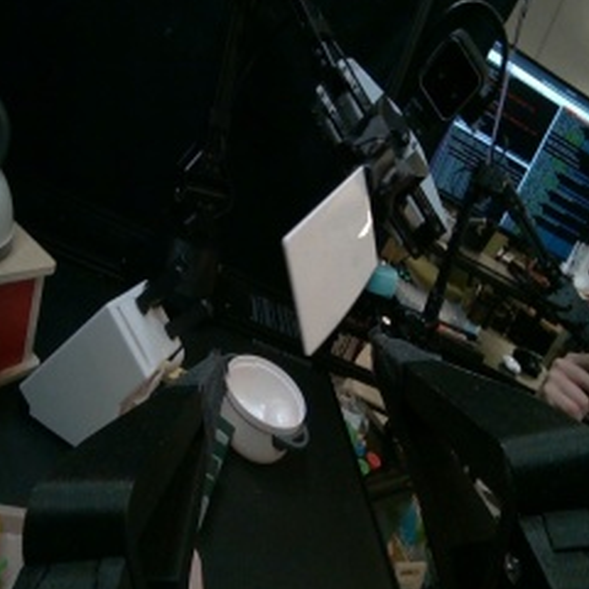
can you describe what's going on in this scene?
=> dark gripper fingers reach over a black work surface with a white pot-like container and a white boxy object on it. a flat white panel and some black mounted equipment are behind them. on the right there's a lit screen full of text, a cluttered desk and part of someone's hand.
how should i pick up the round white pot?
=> gently by the rim or handle, keeping it upright
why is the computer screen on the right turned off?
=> it isn't off, it's lit up and showing lines of text.
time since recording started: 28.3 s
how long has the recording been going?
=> it's been going for 28.3 seconds.
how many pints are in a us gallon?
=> there are 8 pints in a us gallon.
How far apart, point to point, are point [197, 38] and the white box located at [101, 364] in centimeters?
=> about 49.2 centimeters
